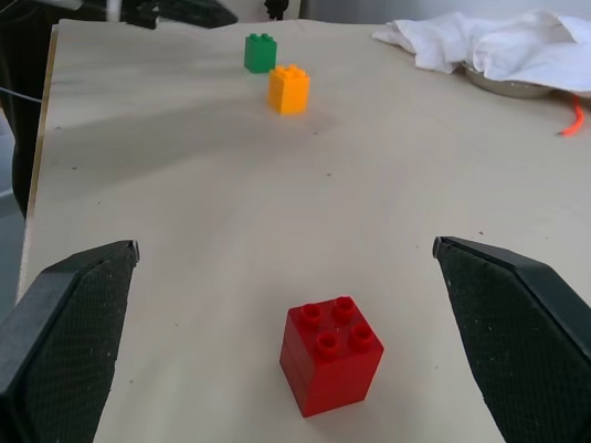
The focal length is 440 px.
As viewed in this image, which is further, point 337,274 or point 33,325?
point 337,274

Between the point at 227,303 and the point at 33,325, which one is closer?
the point at 33,325

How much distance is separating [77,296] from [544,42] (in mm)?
698

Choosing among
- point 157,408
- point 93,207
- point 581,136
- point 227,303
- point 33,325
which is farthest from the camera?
point 581,136

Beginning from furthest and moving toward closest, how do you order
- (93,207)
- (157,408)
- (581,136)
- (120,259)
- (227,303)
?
(581,136)
(93,207)
(227,303)
(157,408)
(120,259)

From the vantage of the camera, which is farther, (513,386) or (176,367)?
(176,367)

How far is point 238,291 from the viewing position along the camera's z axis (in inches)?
9.50

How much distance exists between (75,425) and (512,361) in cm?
7.2

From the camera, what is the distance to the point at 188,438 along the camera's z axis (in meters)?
0.173

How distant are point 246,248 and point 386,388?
0.381ft

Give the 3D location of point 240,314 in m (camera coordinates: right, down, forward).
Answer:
(-0.030, 0.049, 0.228)

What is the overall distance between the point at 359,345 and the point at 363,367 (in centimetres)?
1.2

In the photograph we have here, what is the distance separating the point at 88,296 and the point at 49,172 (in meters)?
0.288

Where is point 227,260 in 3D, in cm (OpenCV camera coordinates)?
(-4.2, 2.3, 26.1)

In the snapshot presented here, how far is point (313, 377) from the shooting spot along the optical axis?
171 millimetres

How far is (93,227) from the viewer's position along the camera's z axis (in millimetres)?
272

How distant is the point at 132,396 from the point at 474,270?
0.156 metres

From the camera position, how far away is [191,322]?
0.722 feet

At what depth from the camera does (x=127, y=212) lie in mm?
287

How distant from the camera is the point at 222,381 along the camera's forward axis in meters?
0.196

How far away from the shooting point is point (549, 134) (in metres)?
0.498

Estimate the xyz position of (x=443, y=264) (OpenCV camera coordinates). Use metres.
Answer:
(0.034, 0.010, 0.104)

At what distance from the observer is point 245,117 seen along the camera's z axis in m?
0.432
